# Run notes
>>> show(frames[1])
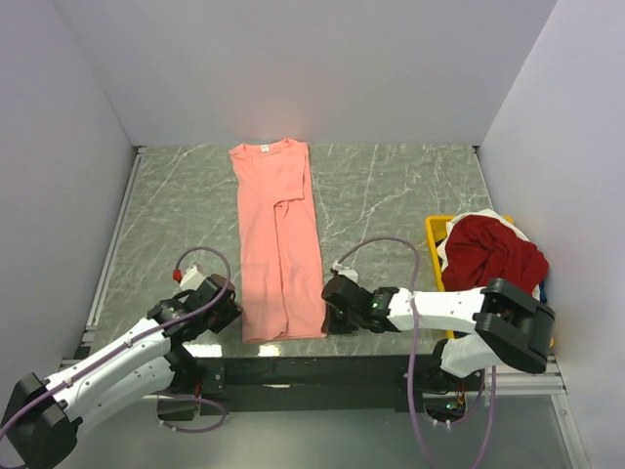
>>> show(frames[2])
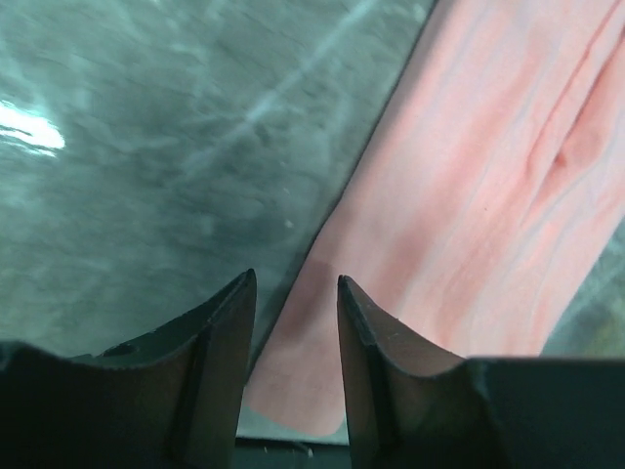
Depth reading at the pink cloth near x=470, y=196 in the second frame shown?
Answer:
0.194 m
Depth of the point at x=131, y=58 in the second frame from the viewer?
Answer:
0.117 m
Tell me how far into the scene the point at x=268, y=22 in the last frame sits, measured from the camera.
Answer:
0.129 m
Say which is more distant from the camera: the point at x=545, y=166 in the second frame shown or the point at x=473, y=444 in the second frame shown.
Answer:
The point at x=545, y=166 in the second frame shown
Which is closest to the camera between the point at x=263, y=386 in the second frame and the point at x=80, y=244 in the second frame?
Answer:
The point at x=80, y=244 in the second frame
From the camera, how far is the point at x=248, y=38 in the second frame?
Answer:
0.128 m
